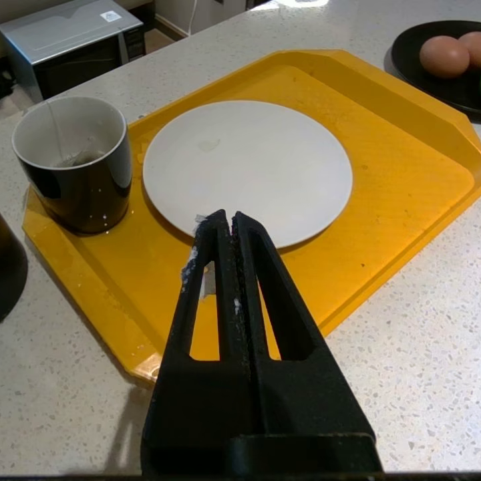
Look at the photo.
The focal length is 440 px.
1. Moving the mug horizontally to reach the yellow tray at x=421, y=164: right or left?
right
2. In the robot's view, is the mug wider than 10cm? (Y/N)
N
